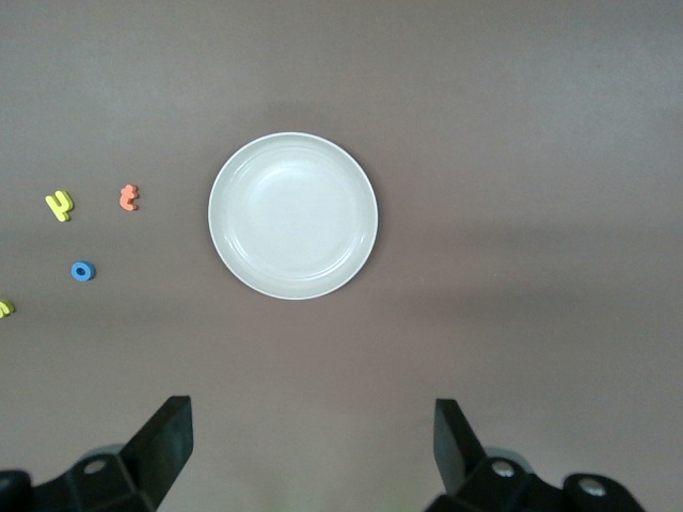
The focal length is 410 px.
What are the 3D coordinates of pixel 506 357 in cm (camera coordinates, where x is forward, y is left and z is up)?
(55.9, -22.0, -13.6)

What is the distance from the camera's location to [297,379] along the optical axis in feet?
1.866

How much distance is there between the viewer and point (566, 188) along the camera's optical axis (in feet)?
1.637

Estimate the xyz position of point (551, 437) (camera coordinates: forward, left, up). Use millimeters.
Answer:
(592, -300, -261)

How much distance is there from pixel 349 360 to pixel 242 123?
0.331m

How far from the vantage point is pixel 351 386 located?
0.572 m

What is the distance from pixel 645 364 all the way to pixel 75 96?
2.628 feet

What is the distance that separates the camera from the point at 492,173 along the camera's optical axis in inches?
19.47

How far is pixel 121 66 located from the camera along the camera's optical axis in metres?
0.463

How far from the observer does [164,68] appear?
46.4 cm

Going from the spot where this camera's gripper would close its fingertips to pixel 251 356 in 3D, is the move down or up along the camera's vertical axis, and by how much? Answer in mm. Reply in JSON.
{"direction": "down", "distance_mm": 75}

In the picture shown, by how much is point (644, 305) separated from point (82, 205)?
28.74 inches

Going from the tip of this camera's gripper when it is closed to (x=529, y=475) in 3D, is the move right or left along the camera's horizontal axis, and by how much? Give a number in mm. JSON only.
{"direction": "right", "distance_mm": 57}

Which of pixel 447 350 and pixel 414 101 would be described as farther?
pixel 447 350

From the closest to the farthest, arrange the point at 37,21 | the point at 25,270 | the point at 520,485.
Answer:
the point at 520,485 → the point at 37,21 → the point at 25,270

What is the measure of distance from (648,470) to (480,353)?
1.078 ft

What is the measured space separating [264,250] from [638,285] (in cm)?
48.5

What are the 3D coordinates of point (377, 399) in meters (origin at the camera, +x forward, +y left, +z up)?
(0.577, -0.046, -0.198)

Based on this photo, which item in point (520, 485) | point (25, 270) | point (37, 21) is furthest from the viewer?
point (25, 270)

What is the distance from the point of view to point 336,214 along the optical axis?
0.502 metres

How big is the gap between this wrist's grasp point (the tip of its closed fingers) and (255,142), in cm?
36.2

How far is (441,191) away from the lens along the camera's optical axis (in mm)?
500

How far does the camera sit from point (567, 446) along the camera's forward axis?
1.956ft

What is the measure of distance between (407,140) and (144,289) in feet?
1.253

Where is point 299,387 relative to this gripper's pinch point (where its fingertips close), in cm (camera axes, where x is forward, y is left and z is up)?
(40.9, 5.1, -12.1)

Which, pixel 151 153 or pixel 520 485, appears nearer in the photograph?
pixel 520 485

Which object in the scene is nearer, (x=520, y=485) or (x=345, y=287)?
(x=520, y=485)
